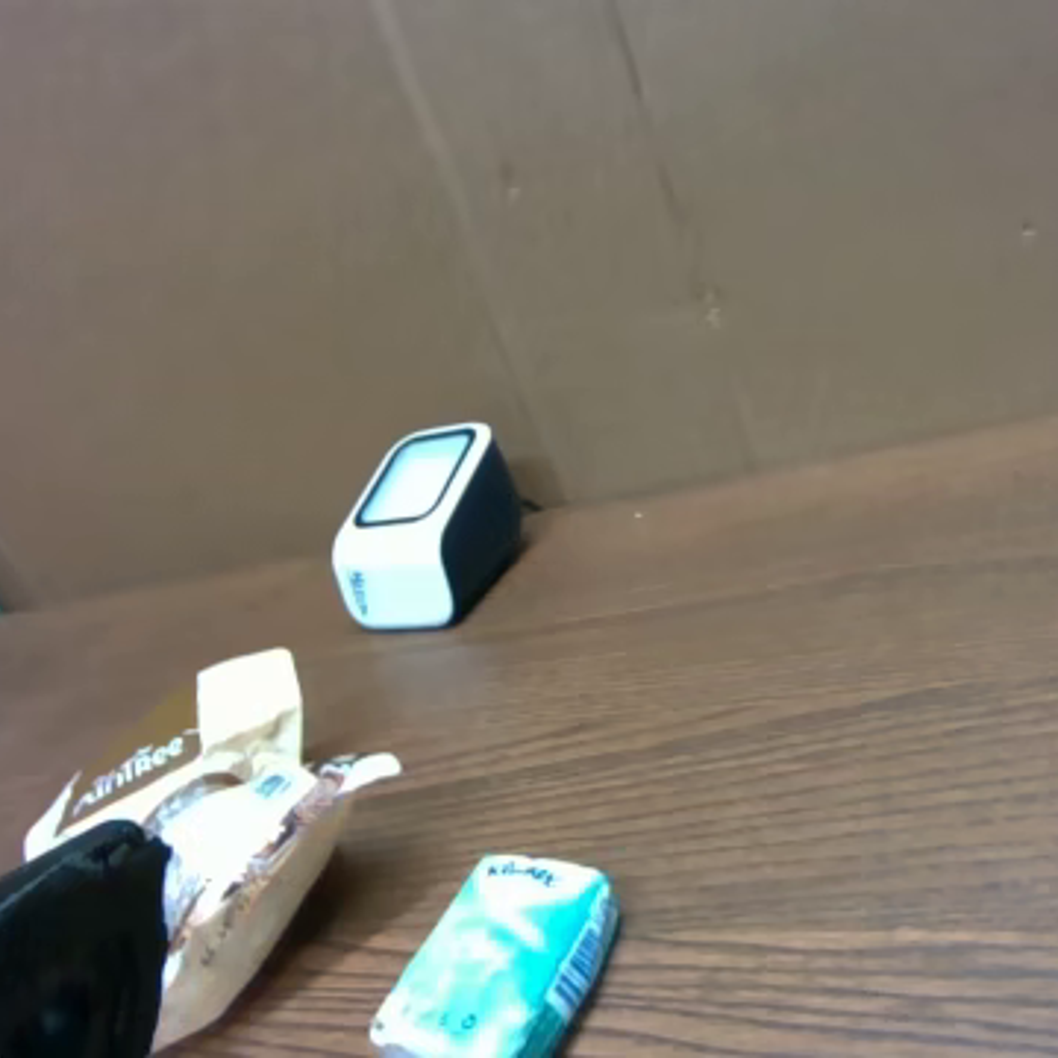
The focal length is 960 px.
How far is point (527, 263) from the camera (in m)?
0.630
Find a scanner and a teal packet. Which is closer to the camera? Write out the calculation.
Scanner: at (424, 530), depth ≈ 57.7 cm
Teal packet: at (495, 956), depth ≈ 30.3 cm
Comparison: 30.3 < 57.7
Answer: teal packet
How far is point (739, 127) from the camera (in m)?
0.555
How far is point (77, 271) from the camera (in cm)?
73.8
